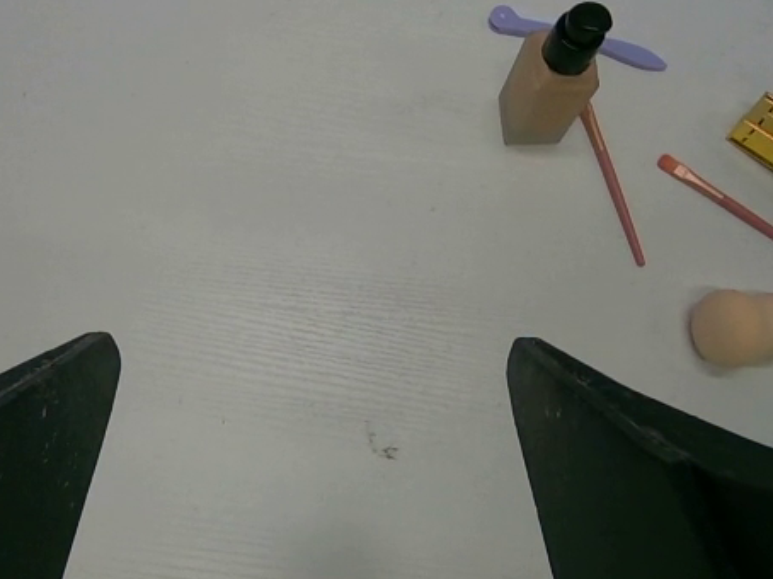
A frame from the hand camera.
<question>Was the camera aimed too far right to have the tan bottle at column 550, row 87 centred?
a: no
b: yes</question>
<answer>a</answer>
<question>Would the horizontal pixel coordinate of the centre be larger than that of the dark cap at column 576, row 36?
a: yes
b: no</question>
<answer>b</answer>
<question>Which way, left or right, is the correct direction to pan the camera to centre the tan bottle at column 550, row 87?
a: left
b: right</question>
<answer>b</answer>
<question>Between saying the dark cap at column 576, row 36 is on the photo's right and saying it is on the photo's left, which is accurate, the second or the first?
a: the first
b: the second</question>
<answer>a</answer>
